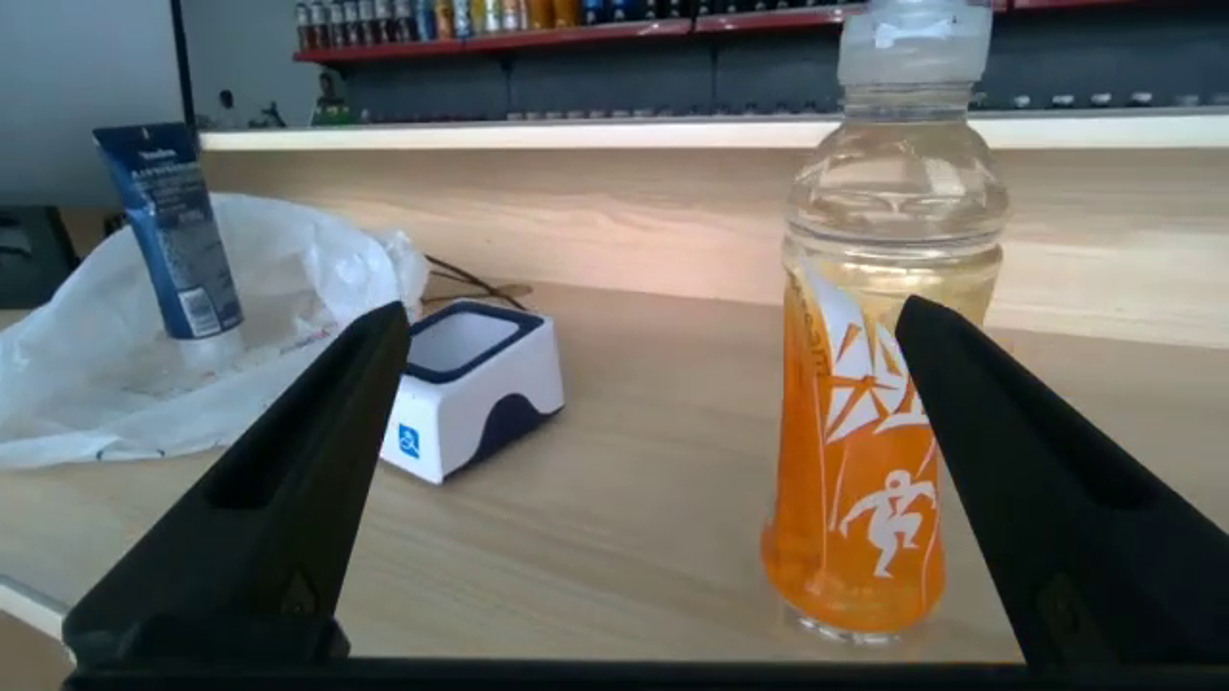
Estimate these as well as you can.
1. For this image, determine the depth of the orange label. Measure in centimeters. Just the number.
19.5
2. For this image, determine the depth of the blue tube. Measure in centimeters. Just the number.
50.0
3. For this image, determine the depth of the white barcode scanner box. Measure in centimeters. Just the number.
35.8
4. For this image, determine the depth of the white plastic shopping bag. Measure in centimeters. Just the number.
51.5
5. Can you estimate how far the blue tube is from the white plastic shopping bag? Measure in centimeters. Just the number.
12.4
6. How much length does the blue tube have? Measure in centimeters. Just the number.
17.3
